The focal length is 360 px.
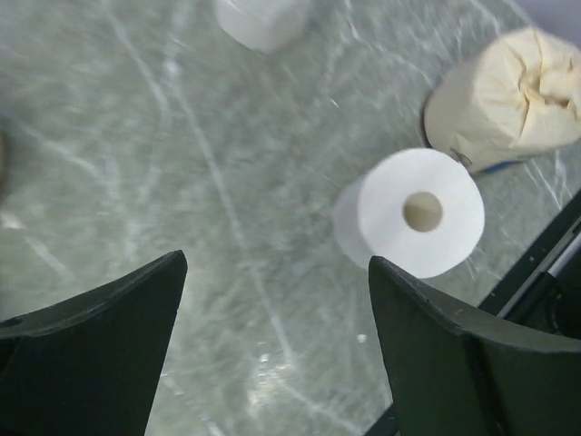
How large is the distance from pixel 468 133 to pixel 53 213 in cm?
42.5

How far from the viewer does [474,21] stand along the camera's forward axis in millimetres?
437

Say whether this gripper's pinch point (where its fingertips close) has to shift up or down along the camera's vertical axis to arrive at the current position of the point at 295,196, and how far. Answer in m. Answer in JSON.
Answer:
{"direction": "up", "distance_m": 0.044}

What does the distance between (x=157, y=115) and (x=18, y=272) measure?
0.215 metres

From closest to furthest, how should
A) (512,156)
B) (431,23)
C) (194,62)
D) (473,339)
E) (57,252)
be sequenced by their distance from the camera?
(473,339) < (512,156) < (57,252) < (194,62) < (431,23)

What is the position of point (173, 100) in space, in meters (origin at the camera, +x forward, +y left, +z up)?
(0.391, 0.127, 0.132)

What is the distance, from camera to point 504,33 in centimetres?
44.0

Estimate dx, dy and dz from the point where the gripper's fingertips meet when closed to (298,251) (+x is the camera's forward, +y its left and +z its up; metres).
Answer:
(0.238, -0.016, -0.016)

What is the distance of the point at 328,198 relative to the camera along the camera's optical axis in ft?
1.299

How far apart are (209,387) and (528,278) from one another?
380mm

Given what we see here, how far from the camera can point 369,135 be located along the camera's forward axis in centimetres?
40.8

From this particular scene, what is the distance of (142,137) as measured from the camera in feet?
1.257

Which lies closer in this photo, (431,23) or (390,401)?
(390,401)

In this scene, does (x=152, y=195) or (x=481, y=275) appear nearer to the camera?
(x=152, y=195)

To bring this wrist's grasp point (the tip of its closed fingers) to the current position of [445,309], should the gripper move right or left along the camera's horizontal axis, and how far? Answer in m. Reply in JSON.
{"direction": "right", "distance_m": 0.045}

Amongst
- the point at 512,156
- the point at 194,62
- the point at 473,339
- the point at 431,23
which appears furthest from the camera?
the point at 431,23

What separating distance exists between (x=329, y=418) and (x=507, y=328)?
35.0cm

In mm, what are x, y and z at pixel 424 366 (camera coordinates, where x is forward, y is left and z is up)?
(88, -34, -36)

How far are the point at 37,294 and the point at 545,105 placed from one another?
0.511 metres

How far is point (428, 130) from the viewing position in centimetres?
39.6

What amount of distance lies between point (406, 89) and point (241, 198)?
0.233m

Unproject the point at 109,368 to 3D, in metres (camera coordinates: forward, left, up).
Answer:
(0.089, 0.046, -0.037)

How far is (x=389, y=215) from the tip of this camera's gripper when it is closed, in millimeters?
173

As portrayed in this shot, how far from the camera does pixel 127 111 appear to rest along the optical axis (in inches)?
15.15

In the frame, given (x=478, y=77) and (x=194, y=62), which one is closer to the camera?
(x=478, y=77)

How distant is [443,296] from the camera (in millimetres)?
99

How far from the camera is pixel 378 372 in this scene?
0.383 metres
